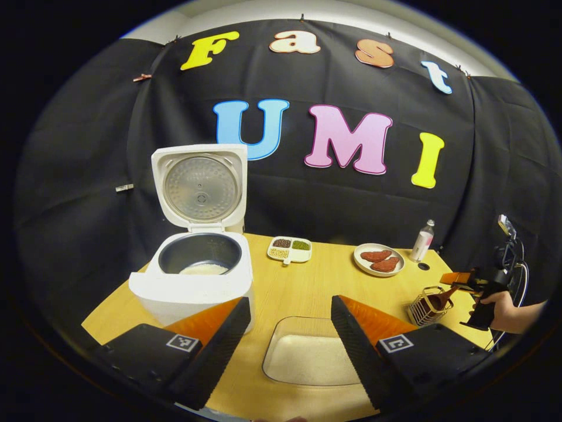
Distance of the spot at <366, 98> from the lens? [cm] Its depth is about 57.7 centimeters.
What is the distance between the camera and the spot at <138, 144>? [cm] 69.5 centimeters or so.
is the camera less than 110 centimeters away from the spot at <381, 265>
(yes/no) Yes.
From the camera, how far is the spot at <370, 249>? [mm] Estimated at 679 millimeters.
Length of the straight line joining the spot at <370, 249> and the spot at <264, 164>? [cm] Just about 58.6 centimeters.
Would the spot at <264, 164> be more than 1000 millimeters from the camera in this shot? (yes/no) No.
